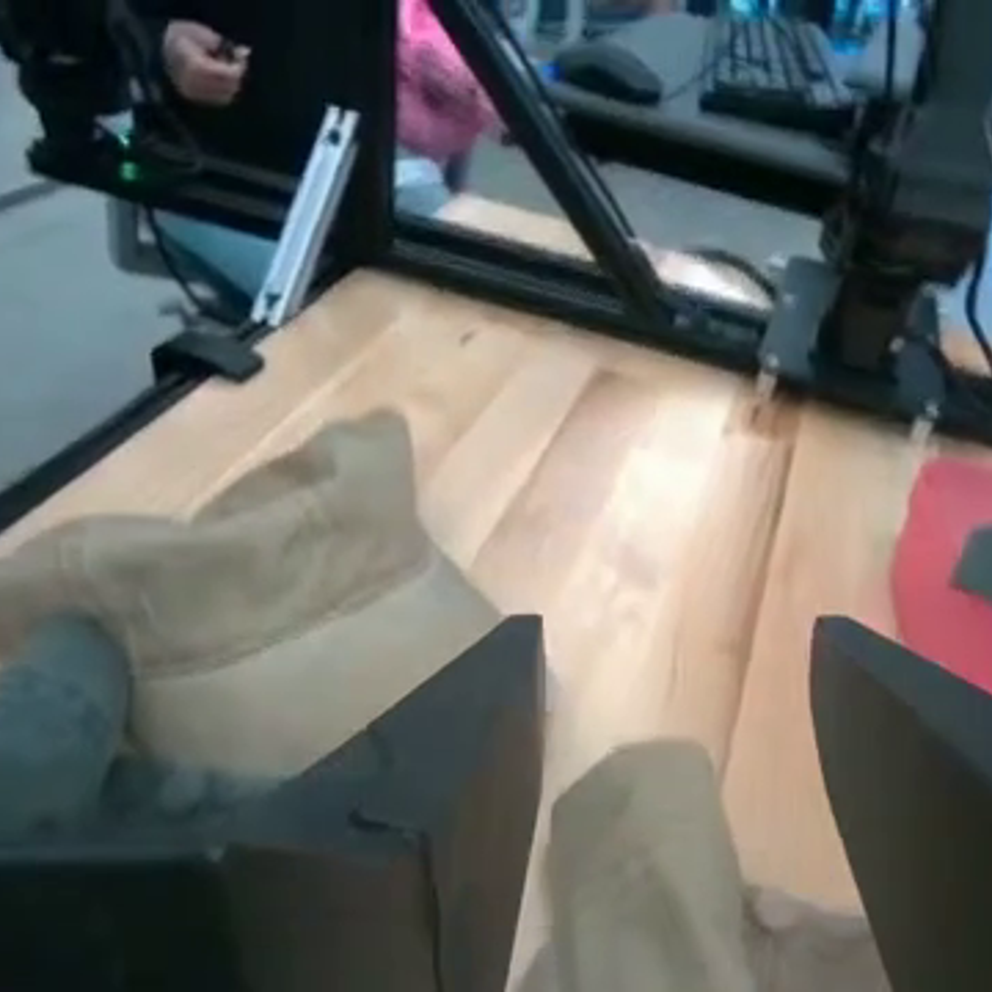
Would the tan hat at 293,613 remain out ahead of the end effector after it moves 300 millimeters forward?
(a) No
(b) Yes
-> (a) No
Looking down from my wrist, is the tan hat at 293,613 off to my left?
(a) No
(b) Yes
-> (b) Yes
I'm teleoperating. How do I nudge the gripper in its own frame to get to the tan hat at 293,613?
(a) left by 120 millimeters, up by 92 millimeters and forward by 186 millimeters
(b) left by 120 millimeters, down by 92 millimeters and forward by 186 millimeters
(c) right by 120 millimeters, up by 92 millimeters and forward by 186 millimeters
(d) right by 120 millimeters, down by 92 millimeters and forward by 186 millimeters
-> (b) left by 120 millimeters, down by 92 millimeters and forward by 186 millimeters
